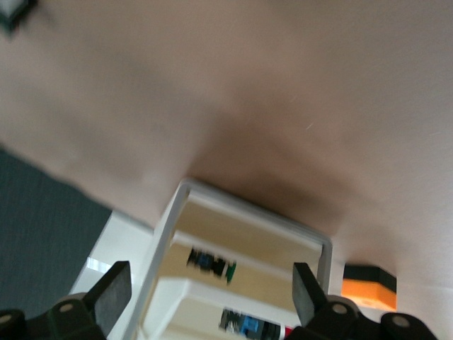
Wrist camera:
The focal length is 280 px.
fingertip-to-blurred drawer at (255,216) lateral offset: right 5.3 centimetres
remaining end effector advance to the blurred drawer at (255,216): 28.0 centimetres
